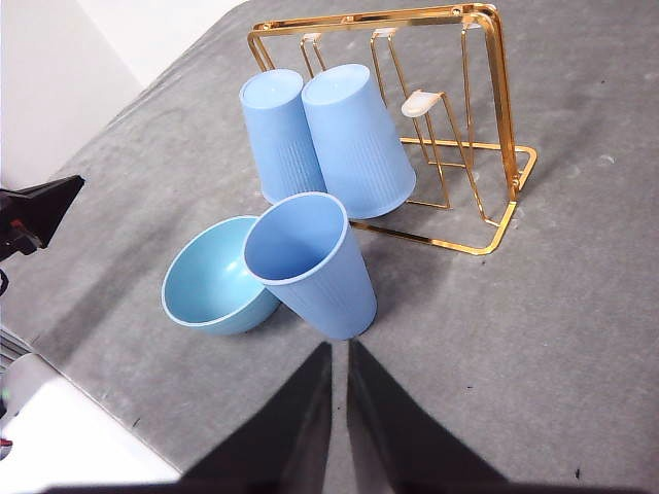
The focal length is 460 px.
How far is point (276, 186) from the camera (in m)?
0.440
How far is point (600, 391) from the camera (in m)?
0.291
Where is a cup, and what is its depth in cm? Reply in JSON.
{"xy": [301, 251], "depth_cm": 37.8}
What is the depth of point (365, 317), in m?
0.371
